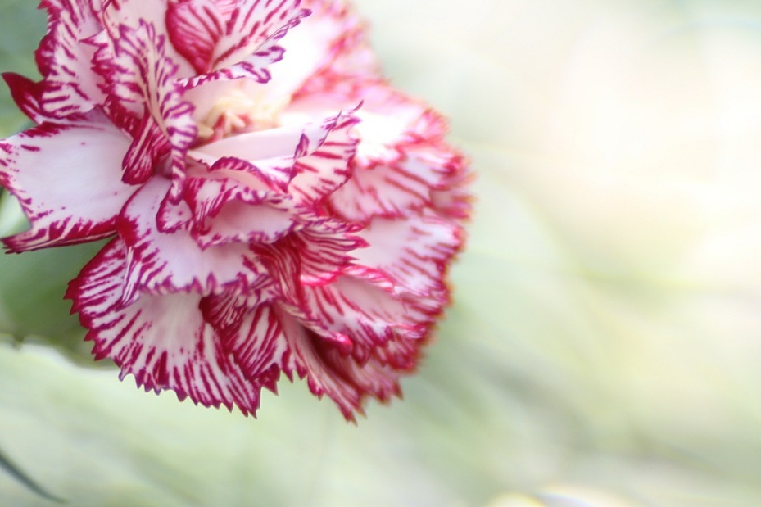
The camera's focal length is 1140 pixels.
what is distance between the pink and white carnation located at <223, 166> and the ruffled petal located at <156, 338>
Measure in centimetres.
1.9 centimetres

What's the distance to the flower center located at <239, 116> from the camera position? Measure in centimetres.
12.2 centimetres

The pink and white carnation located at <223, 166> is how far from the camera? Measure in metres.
0.112 metres

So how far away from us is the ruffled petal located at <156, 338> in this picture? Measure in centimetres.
11.5 centimetres

